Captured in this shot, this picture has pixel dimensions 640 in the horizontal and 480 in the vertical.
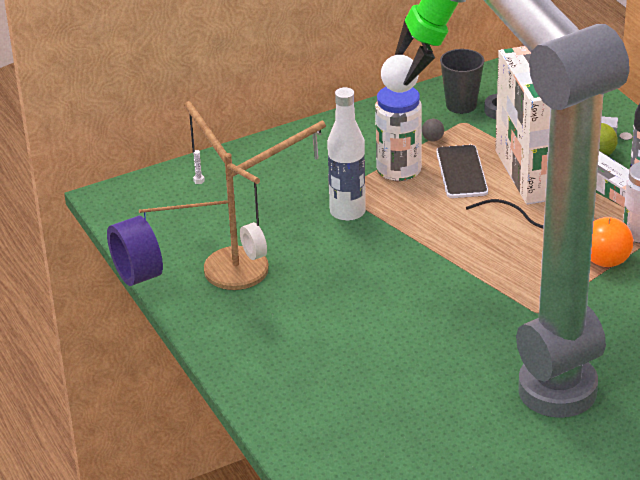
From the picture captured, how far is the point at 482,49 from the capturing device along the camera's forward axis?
3.58 metres

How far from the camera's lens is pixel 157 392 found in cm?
366.3

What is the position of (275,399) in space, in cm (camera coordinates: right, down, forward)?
(-6.5, 23.4, 268.5)

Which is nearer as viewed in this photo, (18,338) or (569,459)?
(569,459)

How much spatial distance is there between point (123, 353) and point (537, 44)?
1.44m

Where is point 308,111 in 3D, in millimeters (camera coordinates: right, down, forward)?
(-22, -243, 3458)

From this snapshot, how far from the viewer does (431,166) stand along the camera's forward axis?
10.322 feet

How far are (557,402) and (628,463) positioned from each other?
0.14 m

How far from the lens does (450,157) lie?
315.1cm

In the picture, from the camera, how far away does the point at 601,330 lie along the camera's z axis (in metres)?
2.60

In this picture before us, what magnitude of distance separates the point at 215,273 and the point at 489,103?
2.171ft

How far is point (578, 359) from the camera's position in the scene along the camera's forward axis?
2589mm

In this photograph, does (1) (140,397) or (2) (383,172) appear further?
(1) (140,397)

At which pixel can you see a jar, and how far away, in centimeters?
[398, 134], 304.9 centimeters

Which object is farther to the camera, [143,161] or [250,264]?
[143,161]

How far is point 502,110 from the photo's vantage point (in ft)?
10.15

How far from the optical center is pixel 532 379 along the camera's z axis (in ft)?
8.70

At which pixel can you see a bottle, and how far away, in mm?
[346, 161], 2958 mm

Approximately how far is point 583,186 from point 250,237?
22.72 inches
